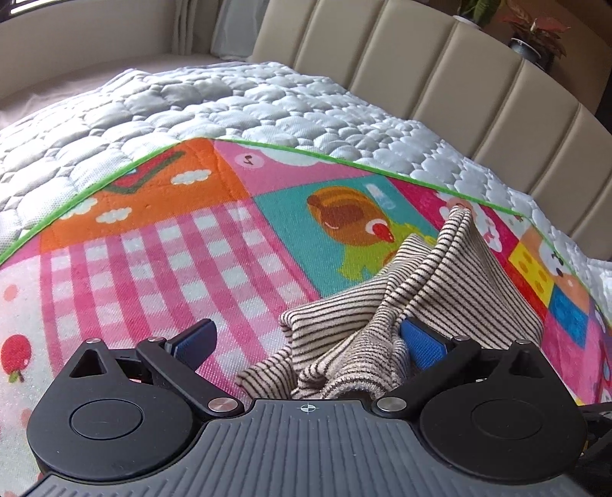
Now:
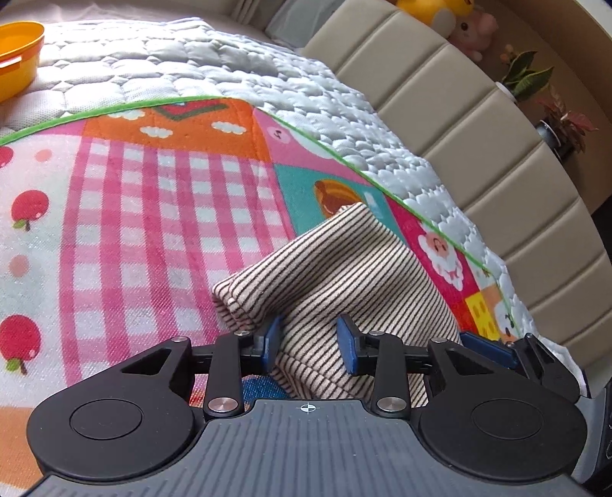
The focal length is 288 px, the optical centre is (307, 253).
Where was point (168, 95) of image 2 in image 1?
[119, 166]
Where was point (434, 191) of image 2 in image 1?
[437, 150]
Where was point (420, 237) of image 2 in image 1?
[441, 210]
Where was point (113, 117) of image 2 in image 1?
[66, 219]
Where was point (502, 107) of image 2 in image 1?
[471, 37]
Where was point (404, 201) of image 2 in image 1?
[411, 175]
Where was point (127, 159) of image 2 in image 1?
[91, 261]
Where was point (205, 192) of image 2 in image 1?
[186, 265]
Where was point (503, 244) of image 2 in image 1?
[524, 178]
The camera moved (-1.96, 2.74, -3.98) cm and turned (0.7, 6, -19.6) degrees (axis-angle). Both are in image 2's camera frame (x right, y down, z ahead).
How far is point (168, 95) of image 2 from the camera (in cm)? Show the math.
Same point in image 1: (119, 166)
Lens distortion: too large to triangulate
Depth by eye ≈ 25.8 cm
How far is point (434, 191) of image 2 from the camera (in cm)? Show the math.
Same point in image 1: (437, 150)
Lens distortion: too large to triangulate
Depth by eye ≈ 61.5 cm
